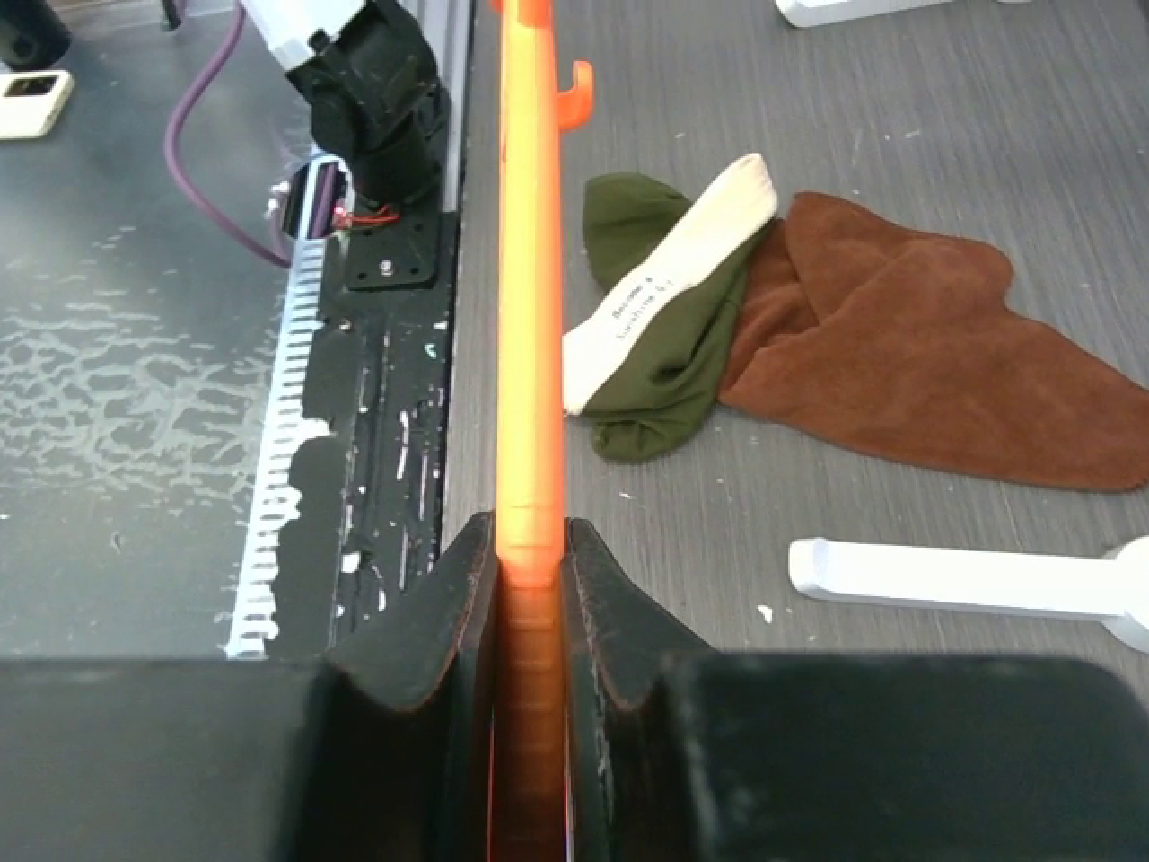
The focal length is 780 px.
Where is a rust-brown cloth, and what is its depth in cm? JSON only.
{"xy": [884, 358], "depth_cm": 43.5}
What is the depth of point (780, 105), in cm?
59.0
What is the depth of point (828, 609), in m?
0.431
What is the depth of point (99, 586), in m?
0.506
